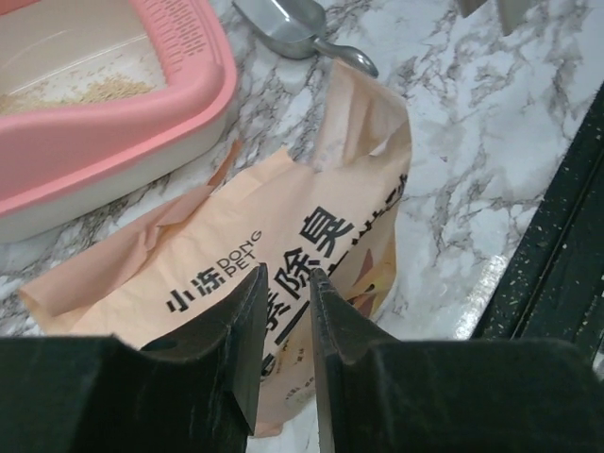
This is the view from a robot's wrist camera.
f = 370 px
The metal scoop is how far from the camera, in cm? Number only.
48.1
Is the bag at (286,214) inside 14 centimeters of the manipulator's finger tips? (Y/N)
Y
